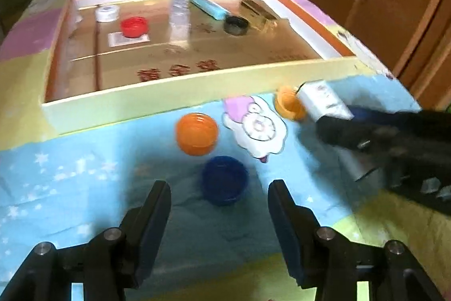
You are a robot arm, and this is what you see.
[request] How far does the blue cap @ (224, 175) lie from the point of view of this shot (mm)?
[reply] 150 millimeters.
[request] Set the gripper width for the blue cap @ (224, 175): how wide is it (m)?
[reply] 0.029 meters.
